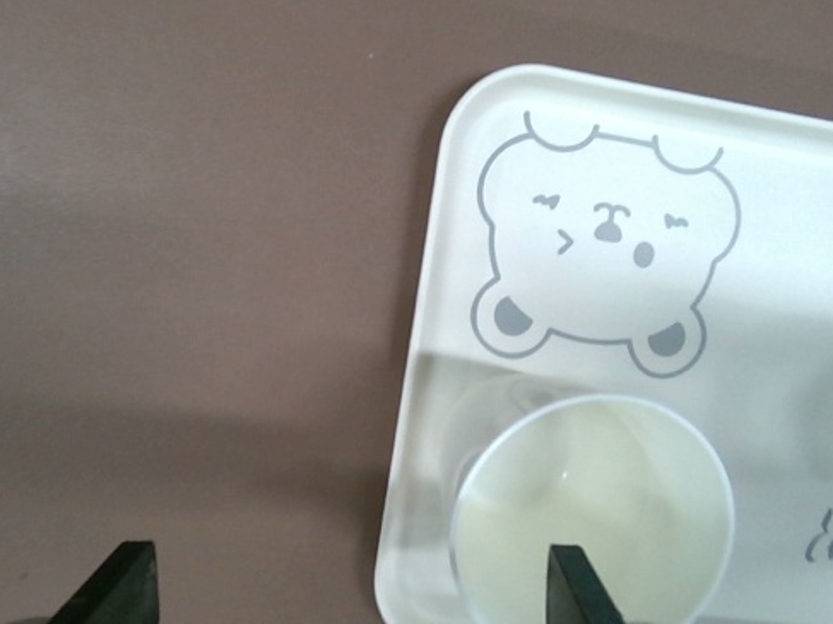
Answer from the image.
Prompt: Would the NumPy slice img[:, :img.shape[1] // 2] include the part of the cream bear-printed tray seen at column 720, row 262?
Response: no

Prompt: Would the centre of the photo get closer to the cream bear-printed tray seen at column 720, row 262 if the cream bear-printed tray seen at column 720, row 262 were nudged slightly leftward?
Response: yes

